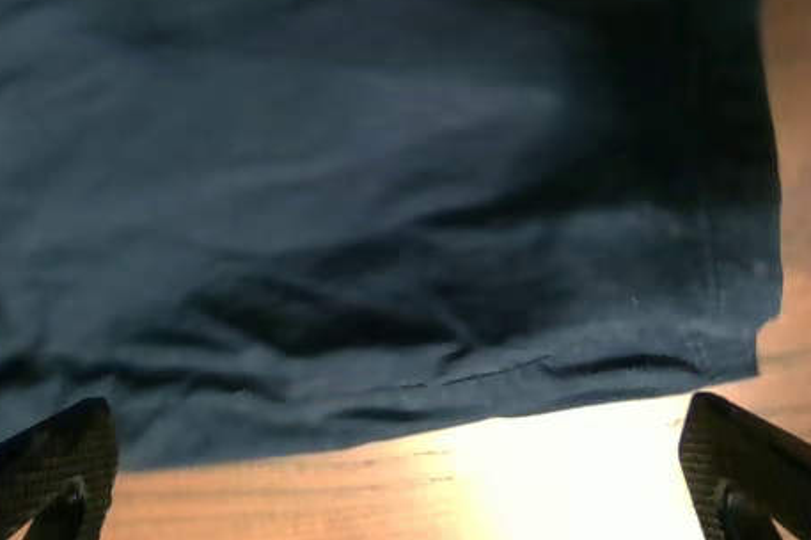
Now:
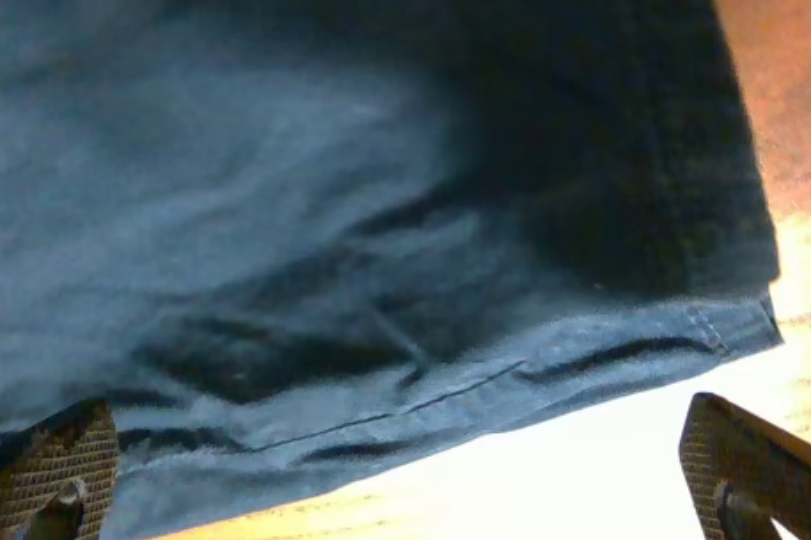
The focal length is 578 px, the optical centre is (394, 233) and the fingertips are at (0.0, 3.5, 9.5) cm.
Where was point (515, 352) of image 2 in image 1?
[551, 346]
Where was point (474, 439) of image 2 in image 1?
[492, 420]
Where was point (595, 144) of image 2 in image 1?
[650, 183]
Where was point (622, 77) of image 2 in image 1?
[678, 133]
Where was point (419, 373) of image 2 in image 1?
[465, 351]
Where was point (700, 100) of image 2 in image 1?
[743, 161]
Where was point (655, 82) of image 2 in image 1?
[710, 143]
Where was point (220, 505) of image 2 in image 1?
[248, 446]
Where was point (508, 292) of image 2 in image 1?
[556, 294]
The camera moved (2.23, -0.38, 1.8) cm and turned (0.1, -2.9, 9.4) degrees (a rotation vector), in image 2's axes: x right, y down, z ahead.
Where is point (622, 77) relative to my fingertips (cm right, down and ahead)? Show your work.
Same point in image 1: (678, 133)
Lens distortion: small
Without the rotation = (678, 133) rotated by (-0.1, 2.9, -9.4) degrees = (694, 83)
Shift in x = 694 - 622 = 72 px
Pixels from centre = 694 - 394 = 300 px
Depth = (focal length * move right - pixels from centre * move ahead) / shift = (578 * 2.23 - 300 * 1.8) / 72 = (1288.94 - 540) / 72 = 748.94 / 72 = 10.4 cm
Right of the camera = (x - centre x) * depth / focal length = (622 - 394) * 10.4 / 578 = 4.1 cm
Down from the camera = (y - centre y) * depth / focal length = (77 - 233) * 10.4 / 578 = -2.8 cm
Offset = (right, down, depth) - fingertips = (4.1, -2.8, 10.4) - (0.0, 3.5, 9.5) = (4.1, -6.3, 0.9) cm
Is that point where the fingertips would close? no
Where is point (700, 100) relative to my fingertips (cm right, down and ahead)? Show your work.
Same point in image 1: (743, 161)
Lens distortion: small
Without the rotation = (743, 161) rotated by (-0.1, 2.9, -9.4) degrees = (767, 99)
Shift in x = 767 - 700 = 67 px
Pixels from centre = 767 - 394 = 373 px
Depth = (focal length * move right - pixels from centre * move ahead) / shift = (578 * 2.23 - 373 * 1.8) / 67 = (1288.94 - 671.4) / 67 = 617.54 / 67 = 9.2 cm
Right of the camera = (x - centre x) * depth / focal length = (700 - 394) * 9.2 / 578 = 4.9 cm
Down from the camera = (y - centre y) * depth / focal length = (100 - 233) * 9.2 / 578 = -2.1 cm
Offset = (right, down, depth) - fingertips = (4.9, -2.1, 9.2) - (0.0, 3.5, 9.5) = (4.9, -5.6, -0.3) cm
Is that point where the fingertips would close? no
